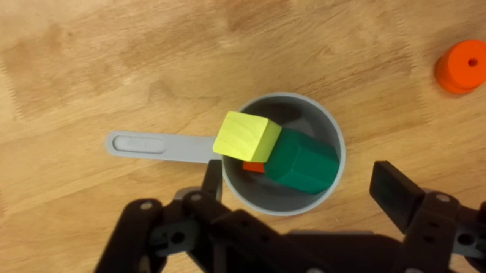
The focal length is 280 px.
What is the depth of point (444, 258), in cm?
7.5
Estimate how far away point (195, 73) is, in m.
0.251
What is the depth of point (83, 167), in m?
0.263
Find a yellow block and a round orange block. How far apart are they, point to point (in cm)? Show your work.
Yellow block: pixel (248, 133), depth: about 17.6 cm
Round orange block: pixel (461, 65), depth: about 21.8 cm
Offset in the image plane: about 17.5 cm
Depth offset = 21.8 - 17.6 = 4.2 cm
Distance = sqrt(offset in the image plane^2 + depth offset^2) = sqrt(17.5^2 + 4.2^2) = 18.0 cm
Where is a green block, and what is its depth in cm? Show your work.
Position in the image: (301, 166)
Edges: (273, 150), (334, 177)
Size in the image = sqrt((334 - 273)^2 + (177 - 150)^2) = 67 px
Real size: about 4.6 cm
Distance from the camera = focal length * real size / size in the image = 280 * 4.6 / 67 = 19.2 cm
